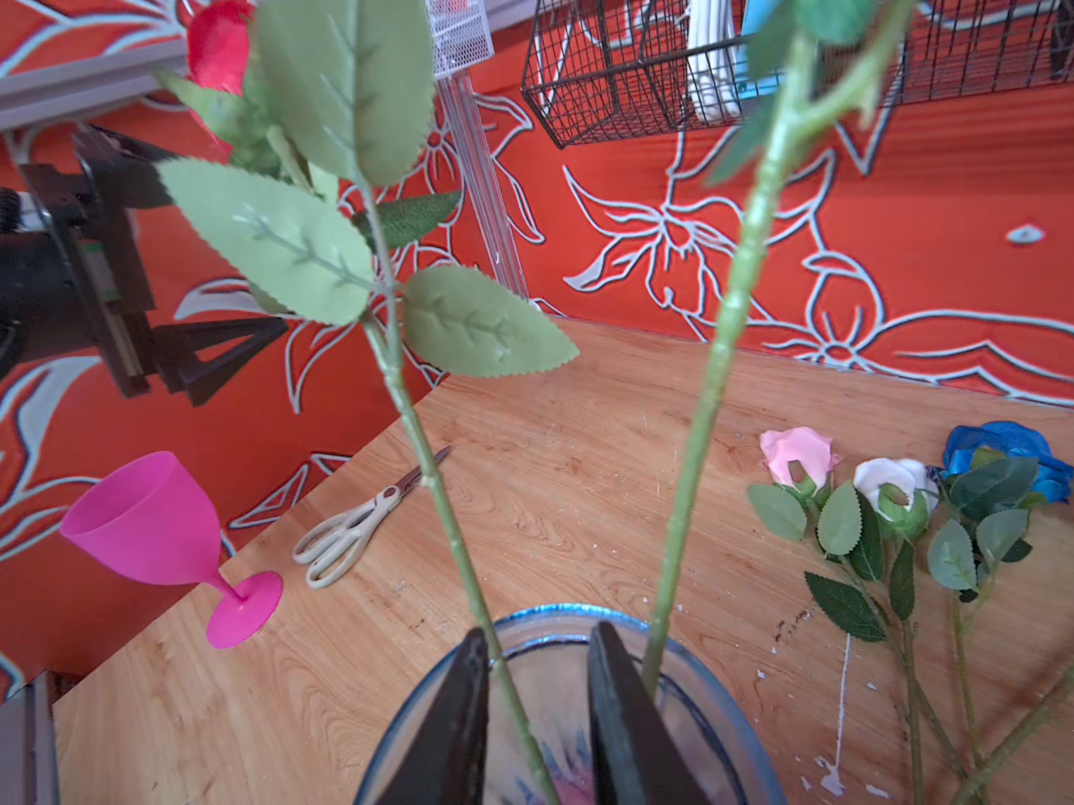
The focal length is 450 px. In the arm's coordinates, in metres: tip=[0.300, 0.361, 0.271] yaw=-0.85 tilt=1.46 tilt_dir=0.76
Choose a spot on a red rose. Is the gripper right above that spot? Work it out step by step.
Red rose: at (217, 42)
Spot straight below the gripper: below the image
Offset right in the image ≈ -0.087 m
Offset up in the image ≈ 0.160 m
Image right, in the arm's axes = (cos(yaw), sin(yaw)) = (cos(-0.85), sin(-0.85)) = (0.660, -0.751)
Image up, in the arm's axes = (-sin(yaw), cos(yaw)) = (0.751, 0.660)
Move = offset right * image right + offset up * image up = -0.087 * (0.660, -0.751) + 0.160 * (0.751, 0.660) = (0.063, 0.171) m
Target = tip + move = (0.300, 0.361) + (0.063, 0.171) = (0.363, 0.532) m
Distance to move = sqrt(0.063^2 + 0.171^2) = 0.182 m
Lined up (within 0.02 m)? 0.182 >= 0.02, so no
